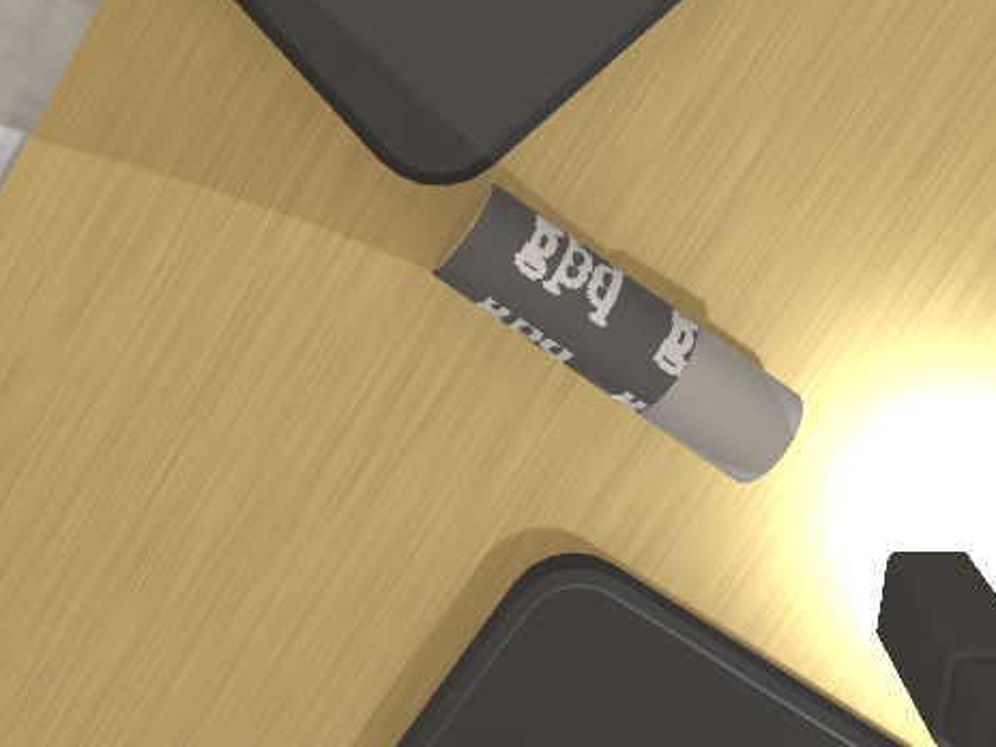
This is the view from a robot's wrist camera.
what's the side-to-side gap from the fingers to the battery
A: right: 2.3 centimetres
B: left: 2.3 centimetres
A: right: 2.3 centimetres
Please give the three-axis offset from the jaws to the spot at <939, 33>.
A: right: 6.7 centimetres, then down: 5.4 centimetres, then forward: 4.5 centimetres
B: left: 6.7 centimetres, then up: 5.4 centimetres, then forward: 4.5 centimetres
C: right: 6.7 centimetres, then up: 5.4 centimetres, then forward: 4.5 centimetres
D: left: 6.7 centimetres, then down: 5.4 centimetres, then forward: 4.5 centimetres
C: right: 6.7 centimetres, then up: 5.4 centimetres, then forward: 4.5 centimetres
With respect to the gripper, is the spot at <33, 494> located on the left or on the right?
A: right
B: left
B: left
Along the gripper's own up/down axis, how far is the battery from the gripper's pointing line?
Up: 2.0 centimetres.
